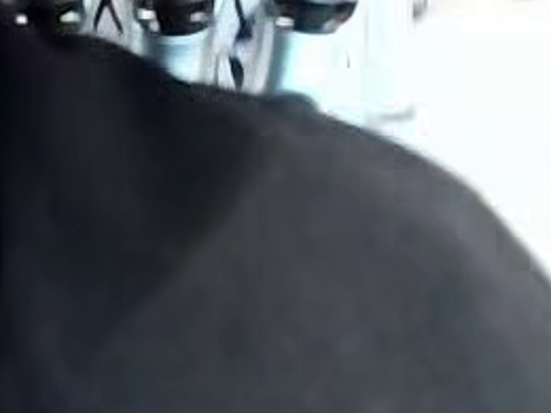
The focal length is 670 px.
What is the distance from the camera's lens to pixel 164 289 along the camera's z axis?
0.063 metres

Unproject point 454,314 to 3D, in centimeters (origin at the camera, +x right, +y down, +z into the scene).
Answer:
(1.6, 1.0, 6.9)

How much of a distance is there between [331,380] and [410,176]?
0.082 feet

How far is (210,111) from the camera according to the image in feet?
0.246

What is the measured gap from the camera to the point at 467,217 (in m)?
0.077

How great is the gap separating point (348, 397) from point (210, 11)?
0.274 feet

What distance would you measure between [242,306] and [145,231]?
1.2cm

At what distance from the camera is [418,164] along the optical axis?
0.081 metres

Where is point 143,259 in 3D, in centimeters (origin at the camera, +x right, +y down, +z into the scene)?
(-1.3, 0.5, 6.4)

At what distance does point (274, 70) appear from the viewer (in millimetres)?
144

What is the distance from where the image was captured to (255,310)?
6.5 centimetres

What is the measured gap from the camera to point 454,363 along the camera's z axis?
6.8cm

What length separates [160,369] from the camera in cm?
6.0

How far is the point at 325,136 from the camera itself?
0.253 feet

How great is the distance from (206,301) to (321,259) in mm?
12

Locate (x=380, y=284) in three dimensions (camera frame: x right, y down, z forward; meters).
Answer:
(0.010, 0.008, 0.070)
